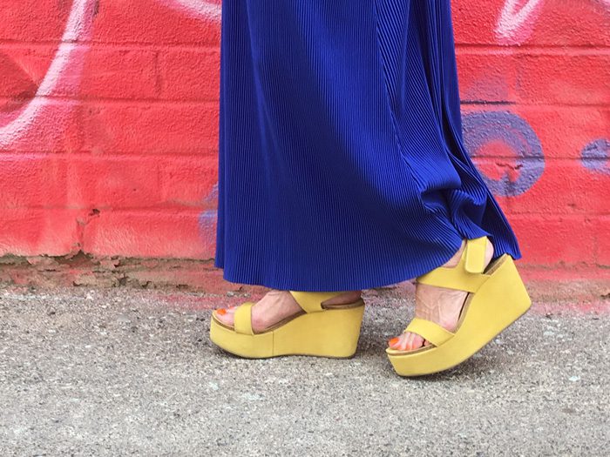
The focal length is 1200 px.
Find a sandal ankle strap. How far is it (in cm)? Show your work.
Position in the image: (462, 270)
Endpoints: (421, 283), (484, 255)
Size in pixels = sqrt((484 - 421)**2 + (283 - 255)**2) = 69 px
Real size ~ 10.8 cm
Depth = focal length * real size / size in pixels = 1200 * 10.8 / 69 = 187.8 cm
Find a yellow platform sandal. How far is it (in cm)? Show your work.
Position in the image: (295, 329)
Endpoints: (210, 338), (362, 320)
Size in pixels = sqrt((362 - 210)**2 + (338 - 320)**2) = 153 px
Real size ~ 24.8 cm
Depth = focal length * real size / size in pixels = 1200 * 24.8 / 153 = 194.5 cm
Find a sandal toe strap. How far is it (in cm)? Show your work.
Position in the image: (429, 331)
Endpoints: (409, 323), (450, 338)
Size in pixels = sqrt((450 - 409)**2 + (338 - 323)**2) = 44 px
Real size ~ 6.7 cm
Depth = focal length * real size / size in pixels = 1200 * 6.7 / 44 = 182.7 cm
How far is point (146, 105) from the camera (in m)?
2.239
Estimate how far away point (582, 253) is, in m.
2.223
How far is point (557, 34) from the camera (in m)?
2.174
